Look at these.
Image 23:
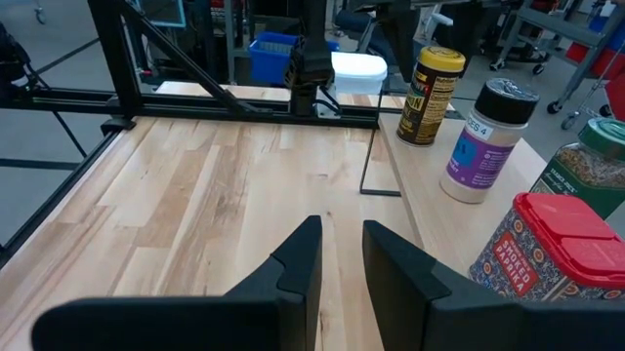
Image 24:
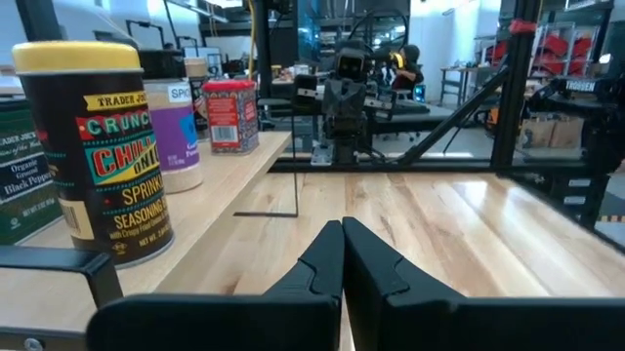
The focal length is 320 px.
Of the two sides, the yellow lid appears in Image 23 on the right.
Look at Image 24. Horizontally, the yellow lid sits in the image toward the left.
